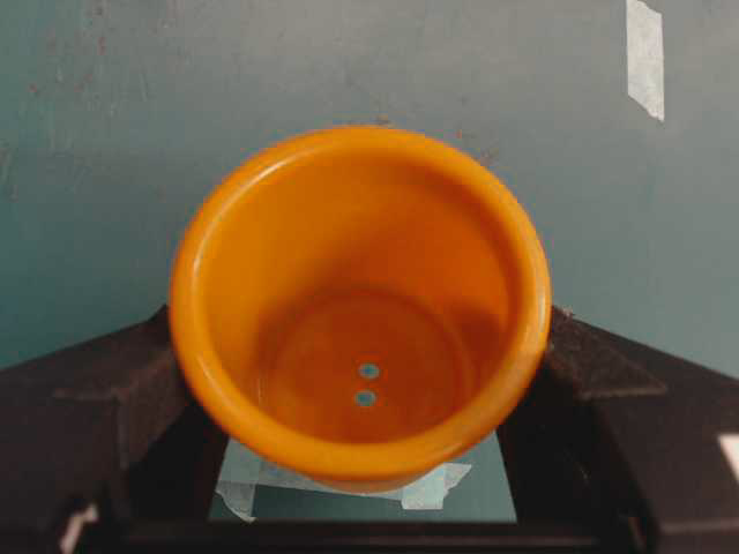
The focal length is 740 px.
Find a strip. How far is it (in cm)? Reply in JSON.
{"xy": [646, 59], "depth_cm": 24.2}
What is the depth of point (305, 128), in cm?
23.4
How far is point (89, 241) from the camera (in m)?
0.23
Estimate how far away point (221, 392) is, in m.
0.10
